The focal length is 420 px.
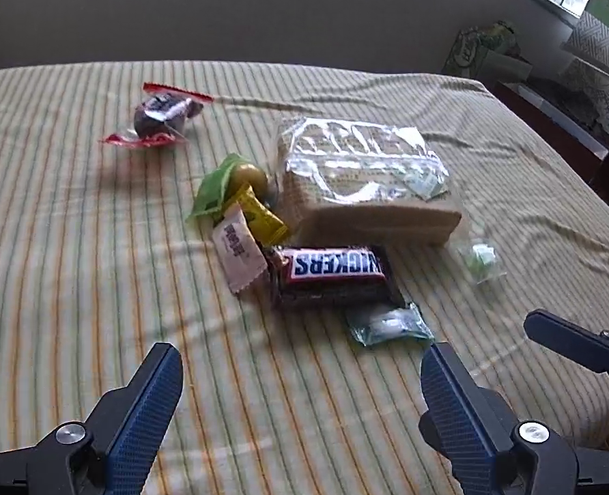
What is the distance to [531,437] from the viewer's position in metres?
0.067

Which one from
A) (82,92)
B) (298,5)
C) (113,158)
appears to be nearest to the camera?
(113,158)

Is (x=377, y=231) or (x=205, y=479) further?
(x=377, y=231)

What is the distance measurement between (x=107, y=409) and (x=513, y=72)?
109.3 centimetres

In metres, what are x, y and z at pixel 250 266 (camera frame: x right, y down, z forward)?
(-0.025, 0.009, 0.192)

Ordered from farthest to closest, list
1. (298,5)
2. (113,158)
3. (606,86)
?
(606,86)
(298,5)
(113,158)

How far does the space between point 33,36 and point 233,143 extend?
0.608 meters

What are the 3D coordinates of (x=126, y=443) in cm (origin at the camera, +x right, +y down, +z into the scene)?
(-3.4, 3.8, 7.0)

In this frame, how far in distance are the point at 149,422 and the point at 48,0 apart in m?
0.766

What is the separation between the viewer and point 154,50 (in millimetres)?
682

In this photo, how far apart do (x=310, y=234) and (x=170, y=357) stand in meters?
0.122

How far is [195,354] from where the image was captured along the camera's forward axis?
0.541ft

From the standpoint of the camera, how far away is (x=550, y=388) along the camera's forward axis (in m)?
0.196

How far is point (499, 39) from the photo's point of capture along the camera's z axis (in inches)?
32.59

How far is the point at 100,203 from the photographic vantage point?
0.211 metres

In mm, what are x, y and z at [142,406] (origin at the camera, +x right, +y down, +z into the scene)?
(-35, 34, 81)

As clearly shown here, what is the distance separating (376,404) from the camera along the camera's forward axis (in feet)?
0.557

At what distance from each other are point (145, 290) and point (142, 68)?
0.784ft

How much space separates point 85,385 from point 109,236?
82mm

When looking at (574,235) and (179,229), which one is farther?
(574,235)

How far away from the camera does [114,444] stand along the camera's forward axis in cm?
6.7

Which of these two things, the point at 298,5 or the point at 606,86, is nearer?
the point at 298,5

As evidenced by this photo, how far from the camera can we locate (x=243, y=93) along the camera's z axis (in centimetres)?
33.4
